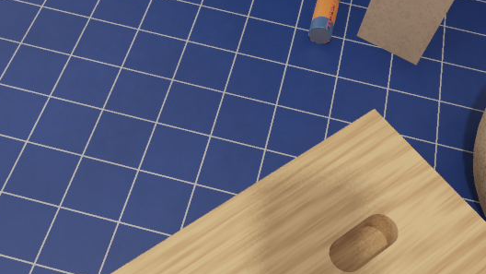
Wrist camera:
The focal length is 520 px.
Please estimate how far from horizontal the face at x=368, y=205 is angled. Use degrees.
0
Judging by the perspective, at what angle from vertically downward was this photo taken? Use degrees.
33
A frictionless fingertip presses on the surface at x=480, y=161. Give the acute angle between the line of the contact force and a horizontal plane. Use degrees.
14
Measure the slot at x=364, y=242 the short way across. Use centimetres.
1.3
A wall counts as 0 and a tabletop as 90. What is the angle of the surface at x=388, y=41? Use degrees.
0
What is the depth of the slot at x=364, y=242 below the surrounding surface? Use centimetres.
1.2
